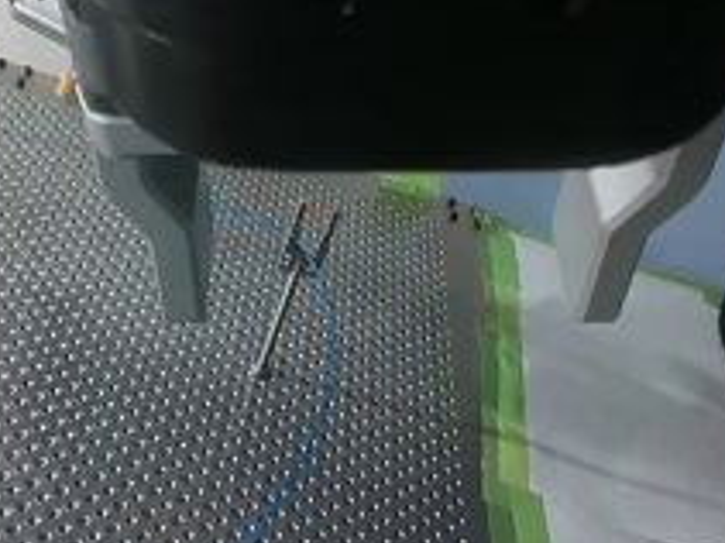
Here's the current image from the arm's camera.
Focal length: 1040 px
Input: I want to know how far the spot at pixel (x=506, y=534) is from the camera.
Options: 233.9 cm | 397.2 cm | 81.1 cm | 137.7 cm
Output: 81.1 cm
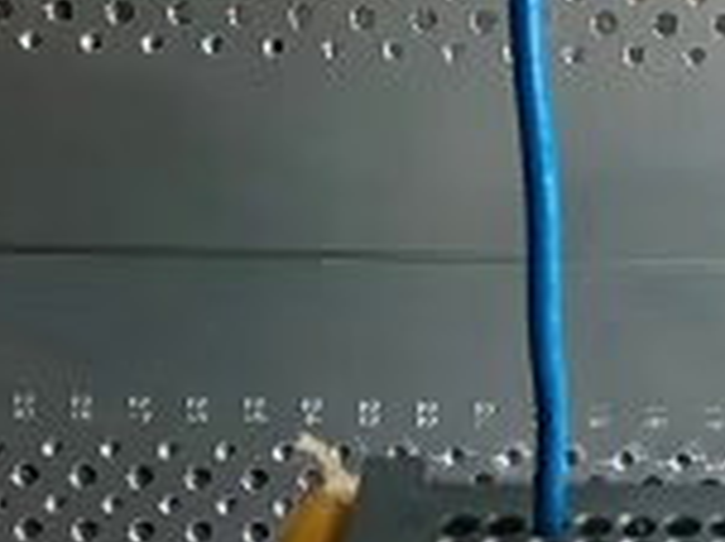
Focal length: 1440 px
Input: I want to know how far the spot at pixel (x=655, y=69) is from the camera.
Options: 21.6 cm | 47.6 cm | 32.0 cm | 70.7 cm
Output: 47.6 cm
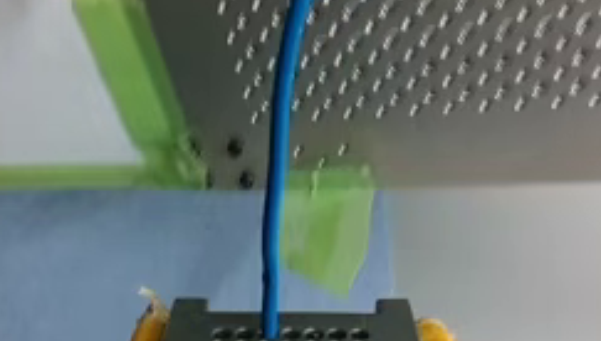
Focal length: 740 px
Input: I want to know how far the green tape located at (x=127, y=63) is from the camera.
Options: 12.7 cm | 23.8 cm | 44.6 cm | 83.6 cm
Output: 44.6 cm
